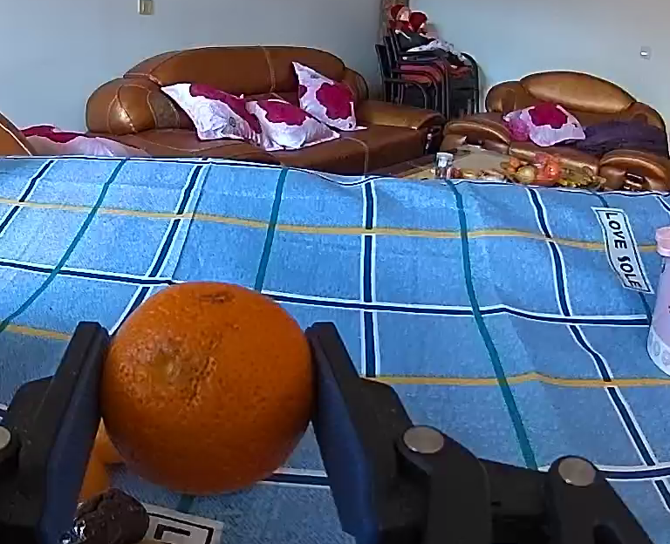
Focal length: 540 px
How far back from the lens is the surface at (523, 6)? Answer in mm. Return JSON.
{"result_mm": 3642}

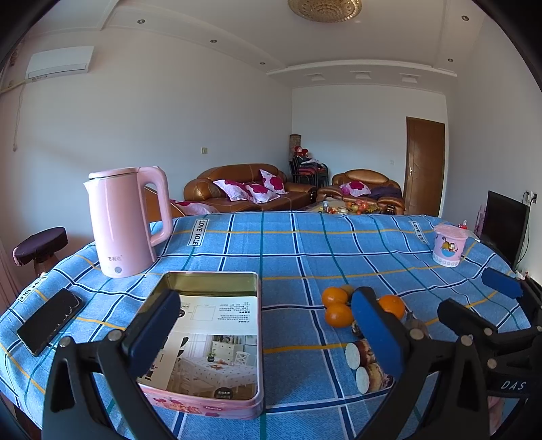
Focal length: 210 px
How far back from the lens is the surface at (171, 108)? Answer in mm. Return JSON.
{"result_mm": 2061}

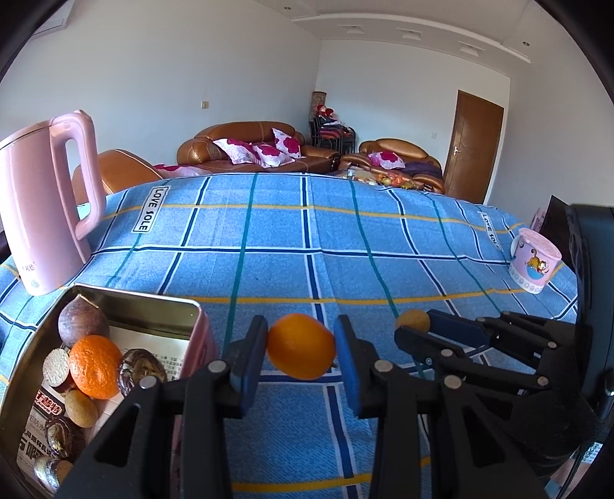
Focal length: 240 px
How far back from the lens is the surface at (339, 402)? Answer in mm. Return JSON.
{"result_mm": 138}

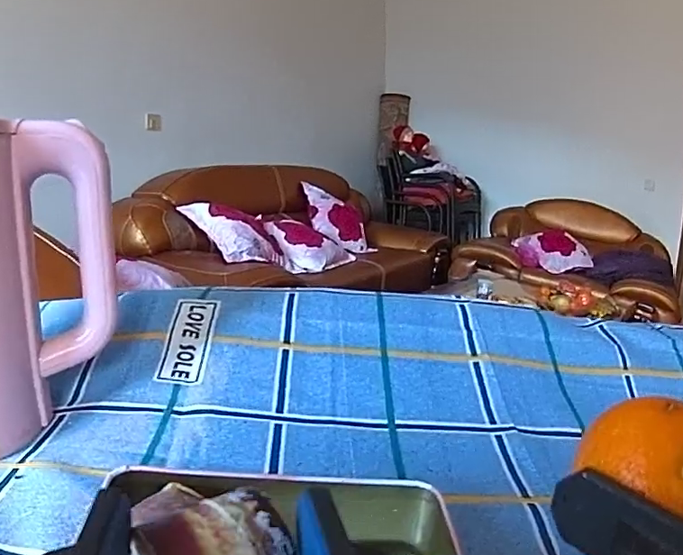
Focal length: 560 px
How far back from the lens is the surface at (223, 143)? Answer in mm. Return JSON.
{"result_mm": 3101}

